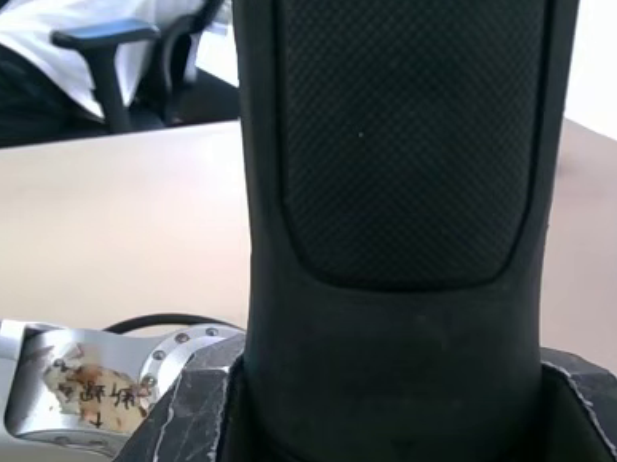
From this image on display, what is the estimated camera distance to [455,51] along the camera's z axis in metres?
0.057

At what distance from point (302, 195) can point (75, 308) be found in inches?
14.52

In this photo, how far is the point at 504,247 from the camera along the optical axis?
6.3 cm

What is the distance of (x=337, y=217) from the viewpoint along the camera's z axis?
0.204 ft

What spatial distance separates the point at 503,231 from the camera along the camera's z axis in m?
0.063

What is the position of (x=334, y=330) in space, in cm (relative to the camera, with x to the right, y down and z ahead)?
(0.3, 1.1, 6.6)

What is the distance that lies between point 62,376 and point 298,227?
0.186 m

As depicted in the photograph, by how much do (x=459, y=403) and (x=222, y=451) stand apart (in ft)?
0.087

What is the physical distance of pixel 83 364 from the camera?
224mm

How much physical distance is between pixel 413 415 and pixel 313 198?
27mm

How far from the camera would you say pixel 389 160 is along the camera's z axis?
6.0 centimetres

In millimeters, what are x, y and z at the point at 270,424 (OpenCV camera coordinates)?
(-5, 24, 75)

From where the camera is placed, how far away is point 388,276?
63 millimetres

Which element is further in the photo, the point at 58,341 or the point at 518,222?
the point at 58,341

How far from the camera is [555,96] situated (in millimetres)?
61

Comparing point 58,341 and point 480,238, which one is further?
point 58,341

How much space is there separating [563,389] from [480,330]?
0.017m

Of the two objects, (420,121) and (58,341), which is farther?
(58,341)

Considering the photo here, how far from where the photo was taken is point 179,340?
240 mm

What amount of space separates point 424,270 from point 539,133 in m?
0.018

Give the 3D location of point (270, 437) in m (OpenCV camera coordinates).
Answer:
(-0.005, 0.026, 0.076)
